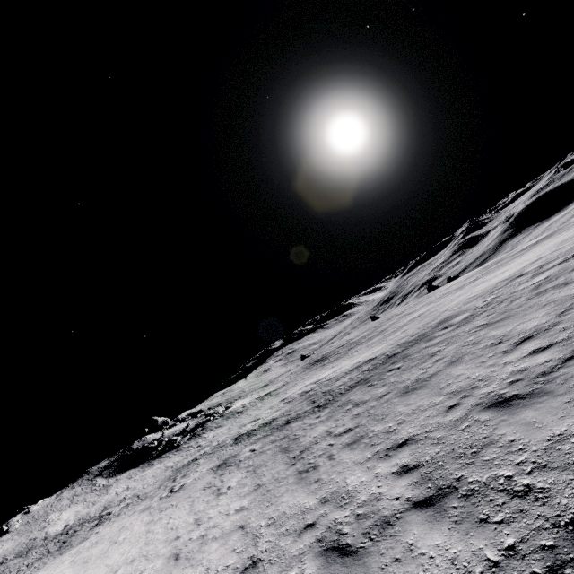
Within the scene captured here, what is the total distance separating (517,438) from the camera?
451cm

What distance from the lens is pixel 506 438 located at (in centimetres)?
467

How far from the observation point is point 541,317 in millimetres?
8141

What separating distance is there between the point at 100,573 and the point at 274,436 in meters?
8.13

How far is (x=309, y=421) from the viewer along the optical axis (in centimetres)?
1394

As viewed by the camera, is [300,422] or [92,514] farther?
[92,514]

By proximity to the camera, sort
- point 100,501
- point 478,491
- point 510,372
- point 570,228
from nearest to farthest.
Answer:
point 478,491 → point 510,372 → point 570,228 → point 100,501

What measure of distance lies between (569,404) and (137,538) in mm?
14035

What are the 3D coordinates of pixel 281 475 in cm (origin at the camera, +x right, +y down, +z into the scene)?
(-19, 624, 948)

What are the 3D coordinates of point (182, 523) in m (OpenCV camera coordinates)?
(-3.65, 8.25, 10.02)

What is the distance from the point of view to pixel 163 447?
125 feet

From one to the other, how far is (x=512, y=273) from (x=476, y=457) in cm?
1541

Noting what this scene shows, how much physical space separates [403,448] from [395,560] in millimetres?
2783

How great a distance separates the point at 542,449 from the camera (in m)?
4.02

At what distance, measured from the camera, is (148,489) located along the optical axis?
23281 mm

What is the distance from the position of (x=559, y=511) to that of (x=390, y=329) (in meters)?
25.0

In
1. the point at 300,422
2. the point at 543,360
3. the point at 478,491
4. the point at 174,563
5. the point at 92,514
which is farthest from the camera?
the point at 92,514

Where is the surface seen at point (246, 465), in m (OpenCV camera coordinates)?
(-1.87, 8.16, 13.16)

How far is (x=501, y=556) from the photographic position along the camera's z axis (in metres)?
3.12

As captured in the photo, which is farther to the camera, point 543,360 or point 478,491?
point 543,360

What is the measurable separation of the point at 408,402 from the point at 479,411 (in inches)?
118

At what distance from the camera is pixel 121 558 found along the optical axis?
377 inches

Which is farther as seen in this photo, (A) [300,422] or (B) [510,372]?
(A) [300,422]
